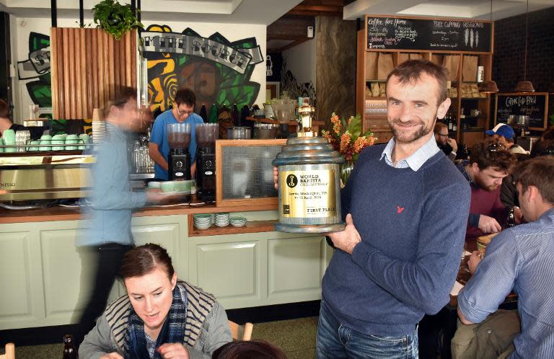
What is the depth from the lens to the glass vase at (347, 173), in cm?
386.7
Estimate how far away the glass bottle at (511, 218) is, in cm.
334.8
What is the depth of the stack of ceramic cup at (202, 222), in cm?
384.8
